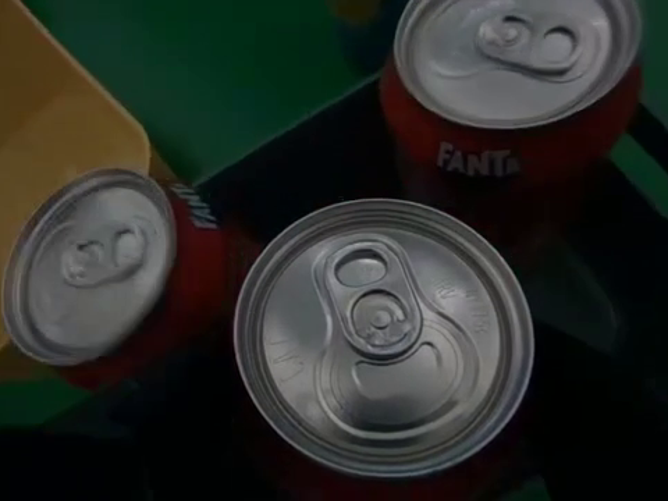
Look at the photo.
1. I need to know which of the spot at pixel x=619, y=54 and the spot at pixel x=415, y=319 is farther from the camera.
spot at pixel x=619, y=54
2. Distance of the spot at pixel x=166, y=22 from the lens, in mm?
333
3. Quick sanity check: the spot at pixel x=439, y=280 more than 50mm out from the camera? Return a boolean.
true
